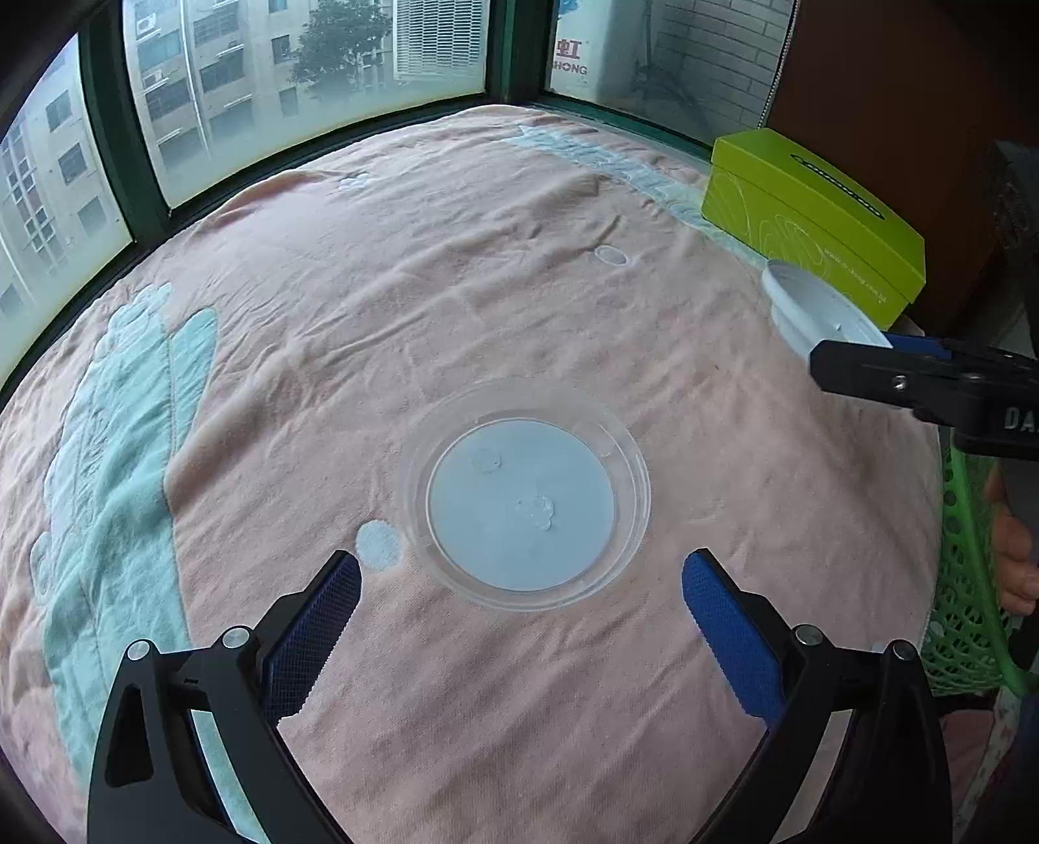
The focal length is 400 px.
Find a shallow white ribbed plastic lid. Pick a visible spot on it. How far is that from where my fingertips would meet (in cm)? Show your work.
Where the fingertips would meet: pixel (517, 546), depth ≈ 13.1 cm
Shallow white ribbed plastic lid: pixel (525, 485), depth ≈ 16.1 cm
Ahead = object depth - fingertip depth = 16.1 - 13.1 = 3.0 cm
Right of the fingertips ≈ 0.3 cm
Down from the fingertips ≈ -1.7 cm
Total distance = sqrt(ahead^2 + right^2 + down^2) = sqrt(3.0^2 + 0.3^2 + (-1.7)^2) = 3.5 cm
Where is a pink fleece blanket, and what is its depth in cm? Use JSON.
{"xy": [423, 261], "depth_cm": 23.4}
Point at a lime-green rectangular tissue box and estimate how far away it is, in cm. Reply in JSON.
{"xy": [773, 195], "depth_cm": 22.9}
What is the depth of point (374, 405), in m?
0.18
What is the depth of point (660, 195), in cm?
31.9
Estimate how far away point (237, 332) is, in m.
0.20
